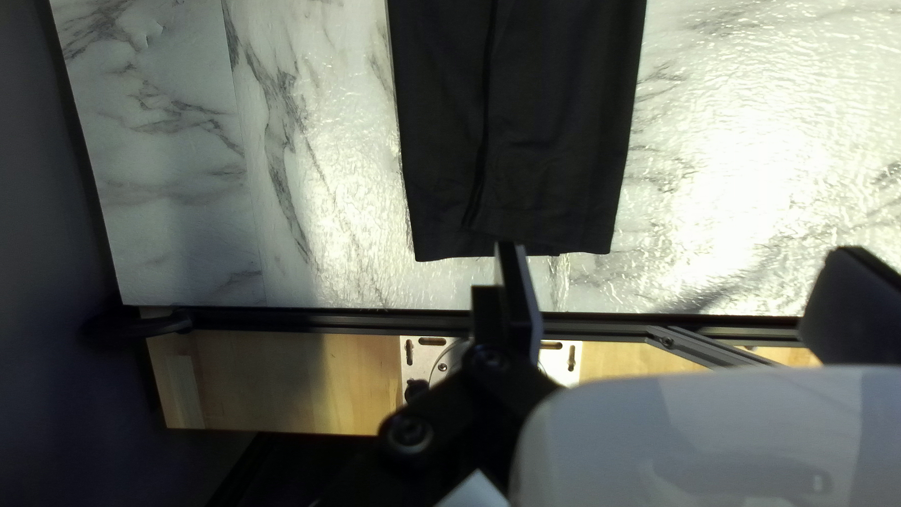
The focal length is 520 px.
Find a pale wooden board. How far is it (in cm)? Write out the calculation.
Pixel: (295, 382)
Opposite edges: (156, 378), (398, 385)
Apparent span = sqrt((398 - 156)**2 + (385 - 378)**2) = 242 px
Actual span ~ 28.0 cm
Depth = focal length * actual span / apparent span = 520 * 28.0 / 242 = 60.2 cm
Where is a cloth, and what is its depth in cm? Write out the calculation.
Pixel: (517, 67)
Opposite edges: (399, 130), (629, 130)
Apparent span = 629 - 399 = 230 px
Actual span ~ 19.9 cm
Depth = focal length * actual span / apparent span = 520 * 19.9 / 230 = 45.0 cm
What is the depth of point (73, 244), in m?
0.512
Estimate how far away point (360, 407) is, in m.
0.578
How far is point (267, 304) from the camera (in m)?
0.534
